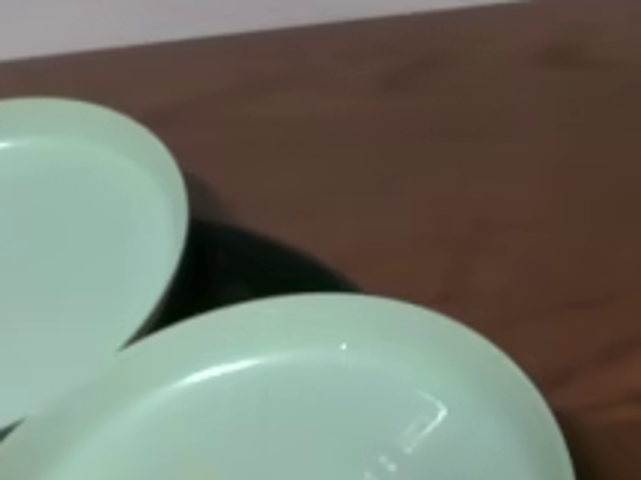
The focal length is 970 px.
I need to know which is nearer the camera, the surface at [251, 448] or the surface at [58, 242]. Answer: The surface at [251, 448].
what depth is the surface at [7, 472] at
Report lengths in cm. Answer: 30.3 centimeters.
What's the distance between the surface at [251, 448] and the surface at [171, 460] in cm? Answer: 2.6 centimeters.
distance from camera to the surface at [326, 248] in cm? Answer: 41.8 centimeters.
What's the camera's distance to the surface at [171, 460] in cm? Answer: 31.0 centimeters.
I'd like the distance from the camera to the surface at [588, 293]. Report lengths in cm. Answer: 37.3 centimeters.
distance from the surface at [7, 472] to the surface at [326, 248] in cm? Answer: 16.7 centimeters.
